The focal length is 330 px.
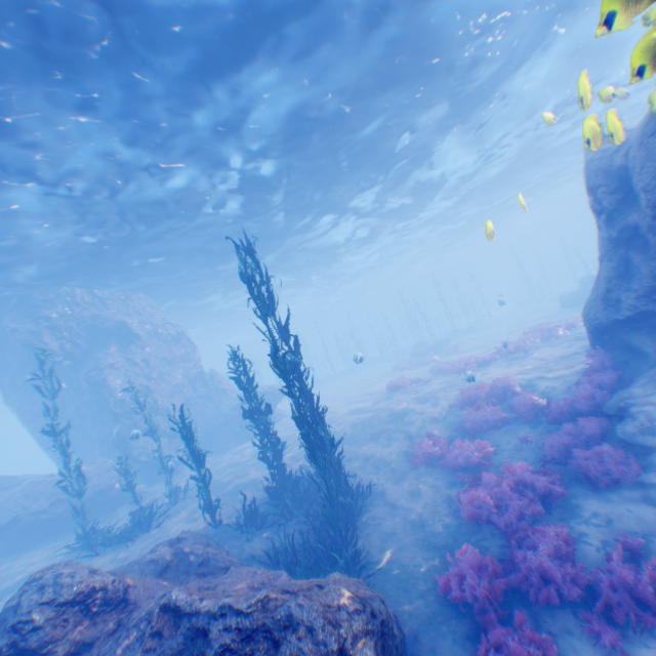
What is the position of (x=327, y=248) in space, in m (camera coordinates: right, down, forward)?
(-0.05, -7.38, 30.48)

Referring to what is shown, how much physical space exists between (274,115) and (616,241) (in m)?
11.8

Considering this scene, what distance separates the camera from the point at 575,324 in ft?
62.2

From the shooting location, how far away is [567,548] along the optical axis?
646 centimetres

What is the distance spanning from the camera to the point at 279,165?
15.4m

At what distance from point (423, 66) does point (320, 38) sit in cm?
489

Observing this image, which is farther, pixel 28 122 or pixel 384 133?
pixel 384 133

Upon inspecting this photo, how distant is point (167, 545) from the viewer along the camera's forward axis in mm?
7523

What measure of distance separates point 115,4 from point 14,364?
21641 mm

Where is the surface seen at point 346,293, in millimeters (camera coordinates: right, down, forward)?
(3568, -6461, 61719)

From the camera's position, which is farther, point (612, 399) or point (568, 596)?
point (612, 399)

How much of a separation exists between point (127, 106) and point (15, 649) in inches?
492

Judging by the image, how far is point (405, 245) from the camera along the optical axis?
40.7m

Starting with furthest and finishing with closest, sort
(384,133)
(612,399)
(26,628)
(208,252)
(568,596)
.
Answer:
(208,252)
(384,133)
(612,399)
(568,596)
(26,628)

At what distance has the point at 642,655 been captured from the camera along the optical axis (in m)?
4.93

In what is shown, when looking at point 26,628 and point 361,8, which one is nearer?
point 26,628

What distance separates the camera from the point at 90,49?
26.5ft

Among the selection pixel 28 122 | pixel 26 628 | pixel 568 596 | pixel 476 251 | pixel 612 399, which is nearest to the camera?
pixel 26 628

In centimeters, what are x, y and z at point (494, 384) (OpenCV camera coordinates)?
(649, 222, 1277)

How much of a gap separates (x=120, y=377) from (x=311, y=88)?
1789 cm

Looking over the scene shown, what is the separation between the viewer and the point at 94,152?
11.0 meters

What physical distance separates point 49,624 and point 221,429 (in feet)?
60.8

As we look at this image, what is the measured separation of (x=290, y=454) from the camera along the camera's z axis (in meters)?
15.2
